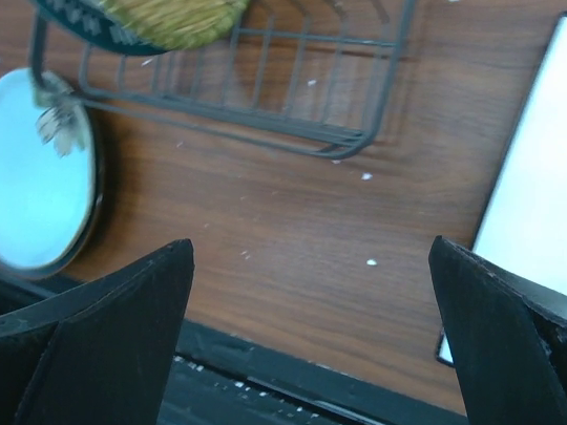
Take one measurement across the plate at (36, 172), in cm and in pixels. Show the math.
Physical span ≈ 17.9 cm
Edge pixels: (35, 101), (35, 278)
Span in pixels = 278 - 101 = 177 px
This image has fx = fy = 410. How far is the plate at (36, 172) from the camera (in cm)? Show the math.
Depth = focal length · physical span / span in pixels = 410 · 17.9 / 177 = 41.5 cm
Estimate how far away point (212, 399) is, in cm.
36.3
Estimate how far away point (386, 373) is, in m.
0.306
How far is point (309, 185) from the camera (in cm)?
32.8
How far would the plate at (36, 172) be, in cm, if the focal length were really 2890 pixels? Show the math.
Depth = focal length · physical span / span in pixels = 2890 · 17.9 / 177 = 292.3 cm
